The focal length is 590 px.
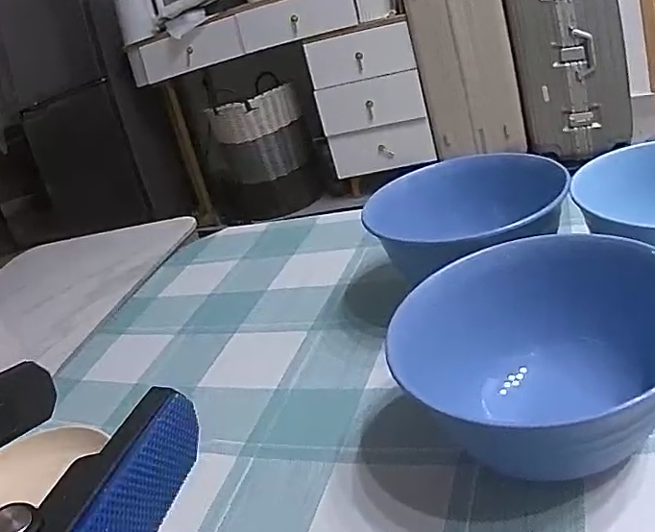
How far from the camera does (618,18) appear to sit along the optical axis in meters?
1.482

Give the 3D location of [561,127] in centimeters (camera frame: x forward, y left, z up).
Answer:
(168.7, -71.5, 43.0)

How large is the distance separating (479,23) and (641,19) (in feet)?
2.652

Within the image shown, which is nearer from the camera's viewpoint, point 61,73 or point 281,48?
point 61,73

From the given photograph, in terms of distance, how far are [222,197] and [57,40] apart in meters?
0.908

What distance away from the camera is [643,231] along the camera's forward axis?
1.060ft

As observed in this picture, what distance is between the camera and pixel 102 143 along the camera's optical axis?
2.095m

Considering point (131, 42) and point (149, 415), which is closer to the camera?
point (149, 415)

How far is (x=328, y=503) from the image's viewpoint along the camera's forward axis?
0.324 metres

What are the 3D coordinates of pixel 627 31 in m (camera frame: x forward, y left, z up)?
(1.913, -1.119, 0.902)

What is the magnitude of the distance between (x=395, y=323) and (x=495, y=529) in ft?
0.401

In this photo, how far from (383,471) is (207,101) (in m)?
2.277

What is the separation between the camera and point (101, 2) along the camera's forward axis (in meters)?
1.921

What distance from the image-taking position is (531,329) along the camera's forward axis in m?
0.348

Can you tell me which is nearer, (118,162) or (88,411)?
(88,411)

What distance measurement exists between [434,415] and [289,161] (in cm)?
185.4

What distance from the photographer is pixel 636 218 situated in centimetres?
42.9

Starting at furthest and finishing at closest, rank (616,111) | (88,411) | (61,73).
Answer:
(61,73) > (616,111) > (88,411)

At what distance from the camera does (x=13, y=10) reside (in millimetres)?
1931

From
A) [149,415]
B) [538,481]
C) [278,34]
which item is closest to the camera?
[149,415]

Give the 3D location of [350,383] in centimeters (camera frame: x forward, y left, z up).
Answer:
(42.1, -1.5, -8.5)

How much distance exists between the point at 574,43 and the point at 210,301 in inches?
56.66

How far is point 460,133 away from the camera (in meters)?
1.802
